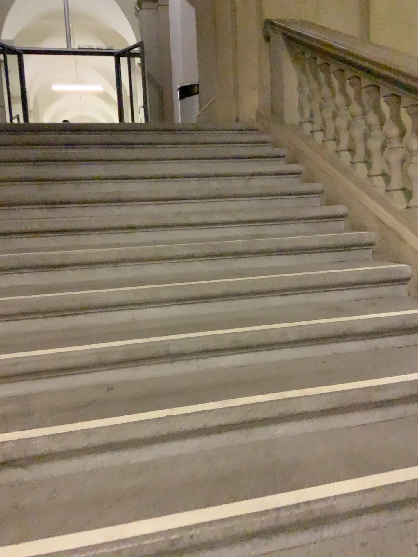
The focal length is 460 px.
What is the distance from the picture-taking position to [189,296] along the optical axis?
215 centimetres

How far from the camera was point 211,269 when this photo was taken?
7.68ft

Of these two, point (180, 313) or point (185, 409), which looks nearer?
point (185, 409)

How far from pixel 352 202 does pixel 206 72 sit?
7.81 feet

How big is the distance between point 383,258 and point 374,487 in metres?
1.49

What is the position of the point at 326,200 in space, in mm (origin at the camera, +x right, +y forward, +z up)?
(795, 3111, 485)

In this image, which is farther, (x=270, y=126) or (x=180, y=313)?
(x=270, y=126)

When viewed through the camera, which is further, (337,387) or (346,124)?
(346,124)

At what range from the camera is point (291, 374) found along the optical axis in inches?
70.6

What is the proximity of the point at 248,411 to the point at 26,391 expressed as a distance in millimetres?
787

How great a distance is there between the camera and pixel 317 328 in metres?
1.96

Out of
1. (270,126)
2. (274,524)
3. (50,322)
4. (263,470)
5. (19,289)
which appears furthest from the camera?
(270,126)

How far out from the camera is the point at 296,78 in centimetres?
377

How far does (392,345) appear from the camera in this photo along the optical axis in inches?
78.4

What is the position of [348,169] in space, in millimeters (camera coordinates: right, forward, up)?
(942, 3113, 690)

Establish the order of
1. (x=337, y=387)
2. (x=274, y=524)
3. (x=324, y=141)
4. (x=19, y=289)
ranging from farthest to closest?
(x=324, y=141) > (x=19, y=289) > (x=337, y=387) > (x=274, y=524)

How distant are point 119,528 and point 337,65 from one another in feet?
9.90

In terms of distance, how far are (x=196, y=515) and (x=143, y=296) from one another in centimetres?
109

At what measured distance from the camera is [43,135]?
372cm

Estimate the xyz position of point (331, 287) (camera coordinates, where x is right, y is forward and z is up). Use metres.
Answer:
(0.62, 2.35, -0.08)

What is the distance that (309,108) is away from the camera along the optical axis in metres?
3.65

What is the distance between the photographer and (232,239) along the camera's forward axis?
2.62 meters

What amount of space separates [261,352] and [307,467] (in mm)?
550
